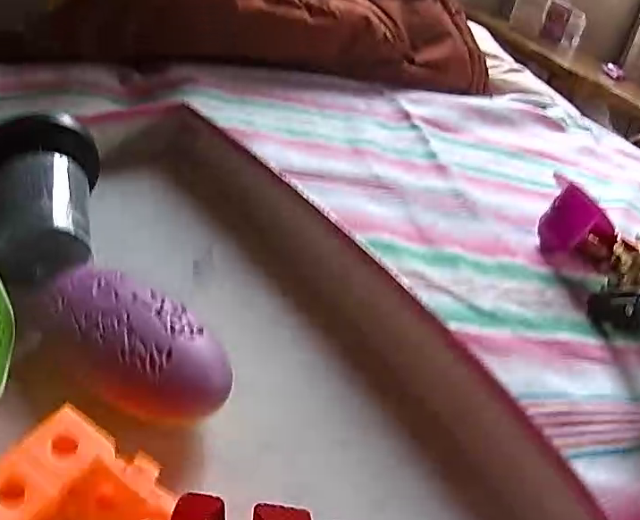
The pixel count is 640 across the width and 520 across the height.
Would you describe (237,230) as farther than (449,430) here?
Yes

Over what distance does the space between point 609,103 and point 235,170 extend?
106.3 centimetres

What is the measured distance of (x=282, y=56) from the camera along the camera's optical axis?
0.468 meters

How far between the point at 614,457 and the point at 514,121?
17.10 inches

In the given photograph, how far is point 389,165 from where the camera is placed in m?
0.376

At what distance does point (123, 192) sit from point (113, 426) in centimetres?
14.1

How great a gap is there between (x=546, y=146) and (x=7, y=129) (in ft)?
1.675

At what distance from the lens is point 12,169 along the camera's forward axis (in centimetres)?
18.7

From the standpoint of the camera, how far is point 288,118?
0.394m

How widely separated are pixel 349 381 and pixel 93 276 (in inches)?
3.87

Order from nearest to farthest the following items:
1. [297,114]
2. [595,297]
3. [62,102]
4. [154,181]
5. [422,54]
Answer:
[154,181]
[595,297]
[62,102]
[297,114]
[422,54]

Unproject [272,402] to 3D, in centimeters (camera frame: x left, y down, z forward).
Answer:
(1.6, 4.8, 18.1)

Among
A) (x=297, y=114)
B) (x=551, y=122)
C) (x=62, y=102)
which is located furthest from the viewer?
(x=551, y=122)

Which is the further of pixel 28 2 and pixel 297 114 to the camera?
pixel 28 2

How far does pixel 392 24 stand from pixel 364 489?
20.34 inches

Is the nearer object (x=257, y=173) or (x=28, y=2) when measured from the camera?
(x=257, y=173)

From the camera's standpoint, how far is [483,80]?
0.623 metres

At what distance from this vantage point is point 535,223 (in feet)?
1.253

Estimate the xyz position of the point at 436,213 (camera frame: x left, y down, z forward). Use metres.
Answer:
(-0.072, -0.031, 0.338)

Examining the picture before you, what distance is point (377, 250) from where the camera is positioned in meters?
0.280

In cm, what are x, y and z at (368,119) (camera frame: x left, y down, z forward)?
(-4.1, -11.6, 43.9)

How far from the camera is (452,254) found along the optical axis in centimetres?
30.4

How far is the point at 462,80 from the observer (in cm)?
57.8
